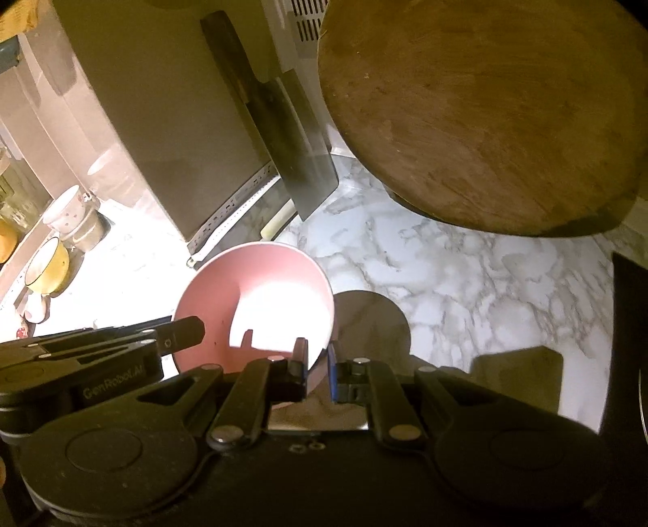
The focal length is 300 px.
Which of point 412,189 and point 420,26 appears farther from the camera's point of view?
point 412,189

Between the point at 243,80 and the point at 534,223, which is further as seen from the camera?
the point at 534,223

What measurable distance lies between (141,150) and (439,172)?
31.5cm

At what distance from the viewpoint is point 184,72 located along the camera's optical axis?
0.778 ft

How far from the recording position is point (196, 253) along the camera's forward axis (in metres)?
0.348

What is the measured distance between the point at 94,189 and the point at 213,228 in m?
0.355

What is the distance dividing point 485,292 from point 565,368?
0.134 m

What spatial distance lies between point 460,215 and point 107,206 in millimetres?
626

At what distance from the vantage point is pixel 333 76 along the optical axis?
24.6 centimetres

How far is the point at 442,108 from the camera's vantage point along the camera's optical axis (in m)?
0.239

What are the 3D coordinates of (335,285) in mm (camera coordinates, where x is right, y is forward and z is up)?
(21, 353, -12)

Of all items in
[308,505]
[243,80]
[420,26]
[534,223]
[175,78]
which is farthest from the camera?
[534,223]

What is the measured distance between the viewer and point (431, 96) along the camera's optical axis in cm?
23.2

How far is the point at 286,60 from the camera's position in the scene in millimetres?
320

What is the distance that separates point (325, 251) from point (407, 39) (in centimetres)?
26.7

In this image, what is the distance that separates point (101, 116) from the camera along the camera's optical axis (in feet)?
0.637

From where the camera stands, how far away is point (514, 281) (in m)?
0.305

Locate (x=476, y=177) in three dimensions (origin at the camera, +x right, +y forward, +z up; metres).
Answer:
(0.176, 0.290, 0.109)

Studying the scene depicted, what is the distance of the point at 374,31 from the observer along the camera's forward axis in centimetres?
19.4

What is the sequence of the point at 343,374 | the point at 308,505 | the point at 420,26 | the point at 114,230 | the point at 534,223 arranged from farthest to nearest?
1. the point at 114,230
2. the point at 534,223
3. the point at 420,26
4. the point at 343,374
5. the point at 308,505

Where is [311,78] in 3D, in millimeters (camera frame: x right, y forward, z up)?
(-8, 336, 259)

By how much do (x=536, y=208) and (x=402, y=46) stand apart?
238 mm
